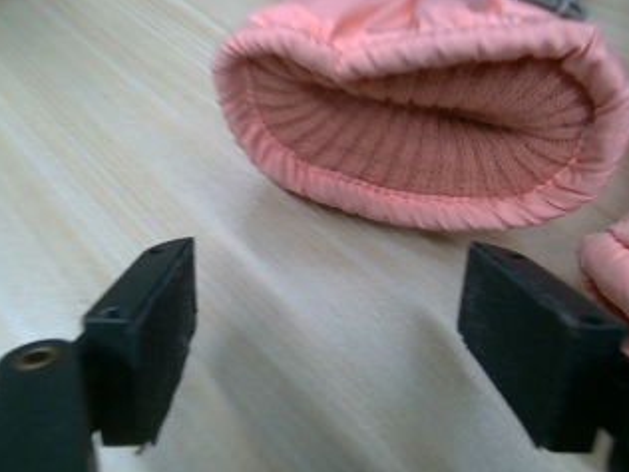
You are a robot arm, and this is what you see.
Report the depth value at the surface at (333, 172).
about 12.2 centimeters
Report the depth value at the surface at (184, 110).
about 15.1 centimeters
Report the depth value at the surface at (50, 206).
about 13.1 centimeters
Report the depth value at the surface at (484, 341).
about 8.8 centimeters
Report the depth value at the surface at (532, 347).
about 7.4 centimeters
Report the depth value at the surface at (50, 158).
about 14.0 centimeters
